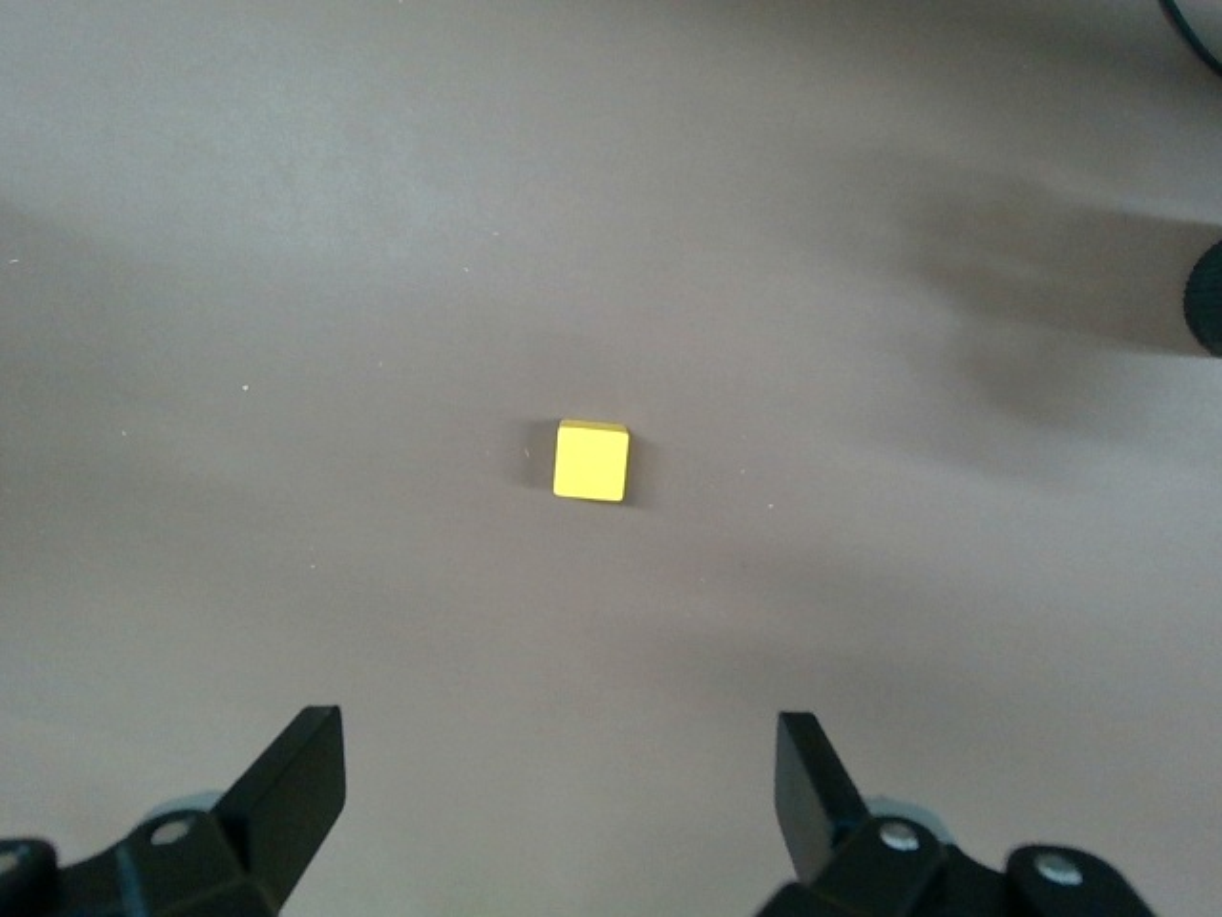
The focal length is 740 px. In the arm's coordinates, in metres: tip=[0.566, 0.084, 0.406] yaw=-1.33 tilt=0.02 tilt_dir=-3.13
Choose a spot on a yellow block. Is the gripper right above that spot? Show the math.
Yellow block: at (592, 449)
Going straight down, the gripper lands at: (597, 478)
Error right in the picture ≈ -0.002 m
Error up in the picture ≈ 0.020 m
Picture right, in the arm's axes = (cos(yaw), sin(yaw)) = (cos(-1.33), sin(-1.33)) = (0.238, -0.971)
Picture up, in the arm's axes = (-sin(yaw), cos(yaw)) = (0.971, 0.238)
Move = error right × picture right + error up × picture up = -0.002 × (0.238, -0.971) + 0.020 × (0.971, 0.238) = (0.019, 0.007) m
New position = tip + move = (0.566, 0.084) + (0.019, 0.007) = (0.585, 0.091) m
Length of the move = √(0.019² + 0.007²) = 0.02025 m
Lined up (within 0.02 m)? 0.02025 ≥ 0.02, so no
